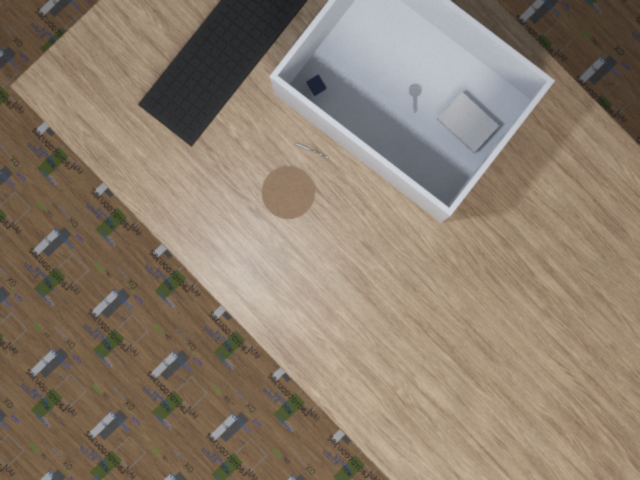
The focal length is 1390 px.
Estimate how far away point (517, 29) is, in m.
2.653
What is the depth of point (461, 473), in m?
2.618
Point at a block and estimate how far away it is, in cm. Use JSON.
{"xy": [316, 85], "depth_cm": 262.0}
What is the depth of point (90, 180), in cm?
358.5
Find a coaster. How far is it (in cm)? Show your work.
Location: (288, 192)
Opposite edges: (262, 192), (314, 192)
Apparent size = 314 - 262 = 52 px
True size: about 9.9 cm
Depth = focal length * true size / apparent size = 1390 * 9.9 / 52 = 264.6 cm
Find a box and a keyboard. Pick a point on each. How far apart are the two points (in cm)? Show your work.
Box: pixel (467, 122), depth: about 262.1 cm
Keyboard: pixel (216, 63), depth: about 264.0 cm
Offset across the image: about 48.9 cm
Depth offset = 264.0 - 262.1 = 1.9 cm
Distance = sqrt(offset across the image^2 + depth offset^2) = sqrt(48.9^2 + 1.9^2) = 48.9 cm
